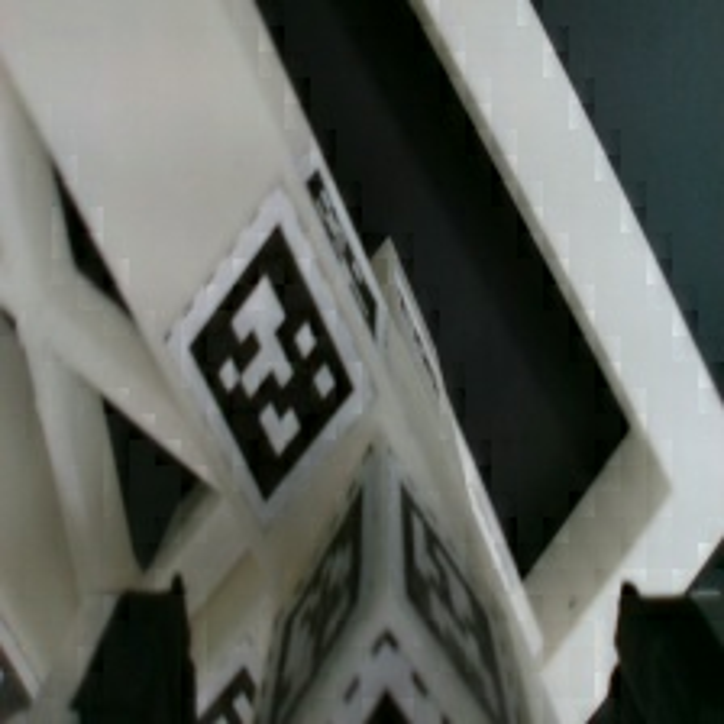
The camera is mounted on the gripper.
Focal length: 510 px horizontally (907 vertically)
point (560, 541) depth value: 19.4 centimeters.
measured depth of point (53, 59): 7.5 centimeters.
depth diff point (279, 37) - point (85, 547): 7.4 centimeters.
